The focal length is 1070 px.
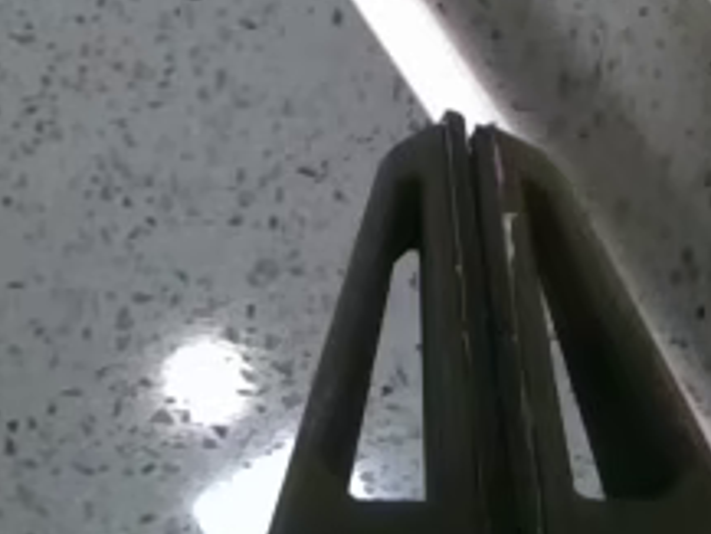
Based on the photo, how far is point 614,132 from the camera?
21.9 cm

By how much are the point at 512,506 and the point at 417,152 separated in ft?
0.16

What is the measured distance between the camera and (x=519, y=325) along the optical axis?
3.64 inches

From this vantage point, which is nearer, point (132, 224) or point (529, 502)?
point (529, 502)

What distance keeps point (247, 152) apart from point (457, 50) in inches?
2.70

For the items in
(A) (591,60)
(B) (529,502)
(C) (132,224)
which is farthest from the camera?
(C) (132,224)

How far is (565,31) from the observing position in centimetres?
22.1

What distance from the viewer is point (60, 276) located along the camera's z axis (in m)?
0.25

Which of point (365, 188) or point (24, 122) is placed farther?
point (24, 122)

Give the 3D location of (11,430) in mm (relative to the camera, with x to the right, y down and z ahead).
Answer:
(-81, 38, 254)

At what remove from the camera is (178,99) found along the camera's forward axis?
0.796 ft

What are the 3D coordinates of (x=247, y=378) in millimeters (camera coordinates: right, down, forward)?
(-24, 25, 239)

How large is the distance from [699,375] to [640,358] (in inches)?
5.34

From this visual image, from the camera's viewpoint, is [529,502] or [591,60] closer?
[529,502]

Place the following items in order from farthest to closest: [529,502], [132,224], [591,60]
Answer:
[132,224] → [591,60] → [529,502]

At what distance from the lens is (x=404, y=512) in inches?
3.03

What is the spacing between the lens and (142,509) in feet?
0.81

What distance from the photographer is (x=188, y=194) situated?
242 mm

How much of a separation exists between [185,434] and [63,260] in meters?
0.05

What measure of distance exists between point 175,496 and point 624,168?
0.12 meters

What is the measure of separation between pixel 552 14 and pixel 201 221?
9.0cm

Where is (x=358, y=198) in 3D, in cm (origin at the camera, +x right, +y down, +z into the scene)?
(0.1, -1.5, 23.3)

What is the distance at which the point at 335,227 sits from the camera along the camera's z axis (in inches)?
9.22
